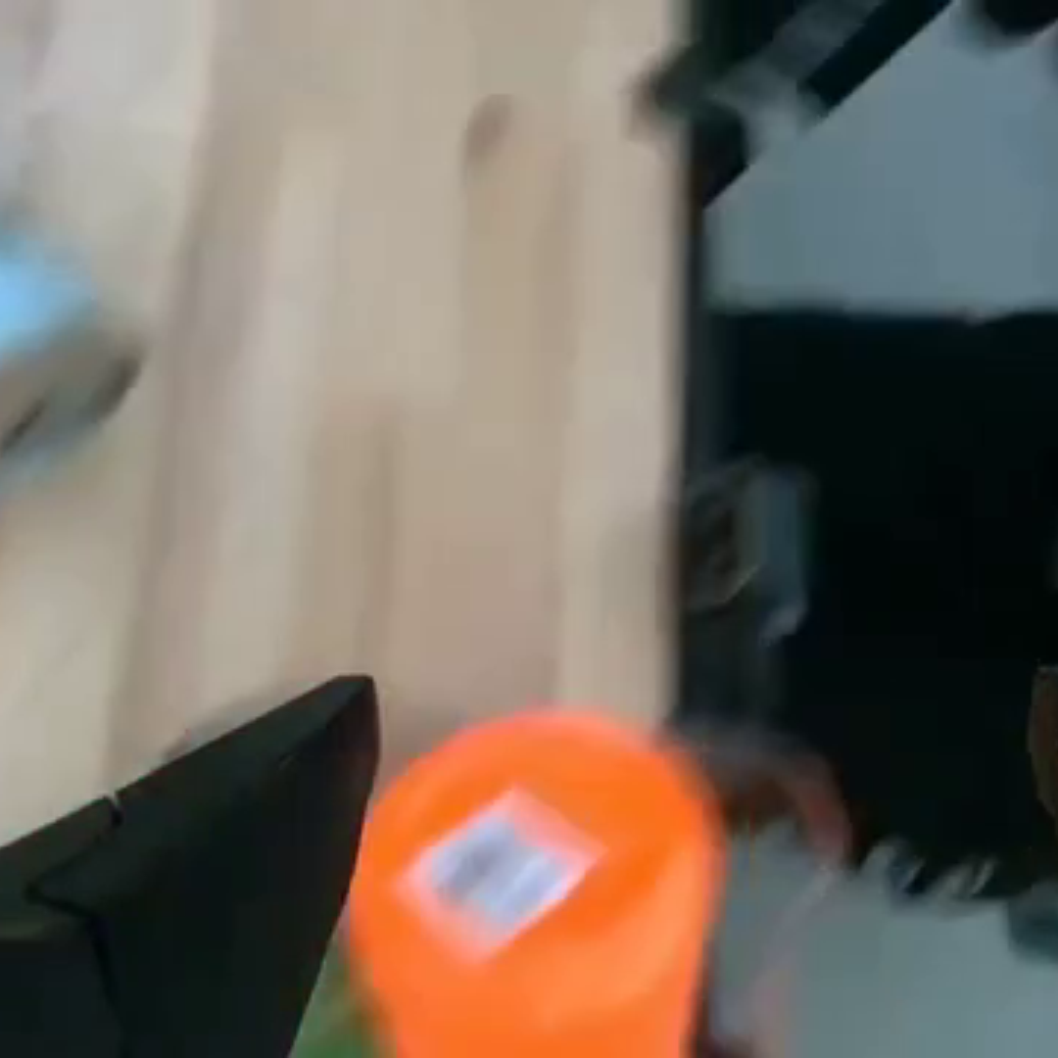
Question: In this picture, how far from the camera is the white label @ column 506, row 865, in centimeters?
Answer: About 23.8 centimeters

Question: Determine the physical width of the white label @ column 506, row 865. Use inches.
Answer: About 1.5 inches

